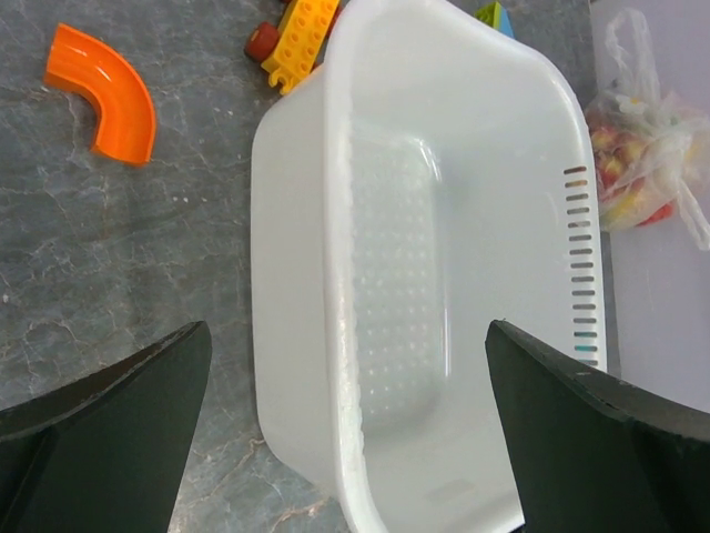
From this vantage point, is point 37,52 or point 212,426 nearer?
point 37,52

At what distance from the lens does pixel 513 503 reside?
331mm

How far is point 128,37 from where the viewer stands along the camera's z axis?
315 mm

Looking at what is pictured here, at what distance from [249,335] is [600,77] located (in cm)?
77.0

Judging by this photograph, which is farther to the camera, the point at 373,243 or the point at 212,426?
the point at 373,243

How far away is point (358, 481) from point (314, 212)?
13.7 centimetres

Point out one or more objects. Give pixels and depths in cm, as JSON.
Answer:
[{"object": "white basin", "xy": [342, 278], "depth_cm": 22.7}]

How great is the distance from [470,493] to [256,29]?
0.376 meters

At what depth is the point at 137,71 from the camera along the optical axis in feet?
1.042

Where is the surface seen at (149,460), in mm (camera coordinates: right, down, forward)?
(-45, 42, 103)

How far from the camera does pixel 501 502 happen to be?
332 millimetres

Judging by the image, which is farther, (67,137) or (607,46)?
(607,46)

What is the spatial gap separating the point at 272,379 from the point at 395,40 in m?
0.235

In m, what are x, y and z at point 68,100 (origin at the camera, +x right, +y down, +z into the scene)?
(-0.175, -0.101, 0.291)

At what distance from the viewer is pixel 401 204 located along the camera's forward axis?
468mm

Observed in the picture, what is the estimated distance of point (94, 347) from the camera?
29.2 centimetres

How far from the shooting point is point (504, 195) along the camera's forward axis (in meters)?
0.456

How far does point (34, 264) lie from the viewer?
27.4 centimetres
